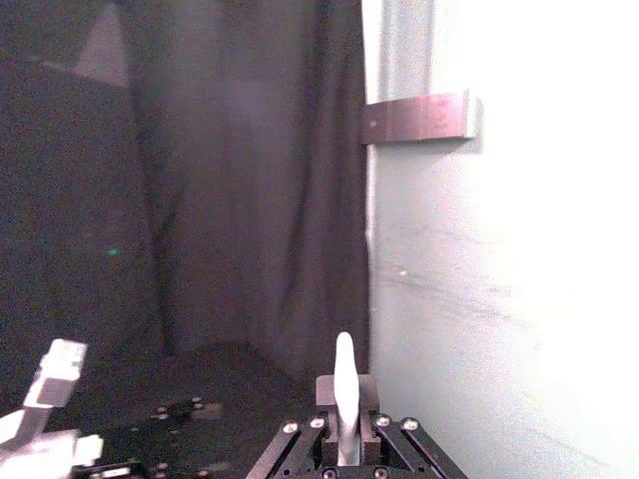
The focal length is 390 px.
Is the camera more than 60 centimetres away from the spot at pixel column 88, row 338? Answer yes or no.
yes
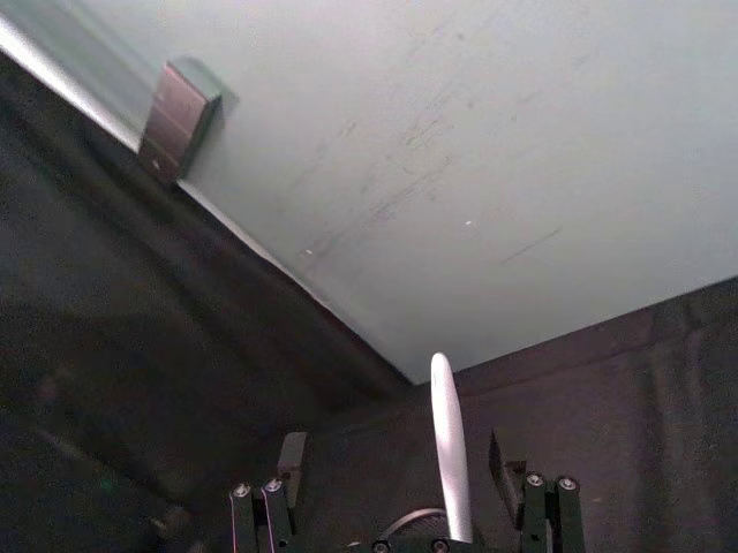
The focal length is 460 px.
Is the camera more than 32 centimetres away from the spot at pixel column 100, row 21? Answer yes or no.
yes
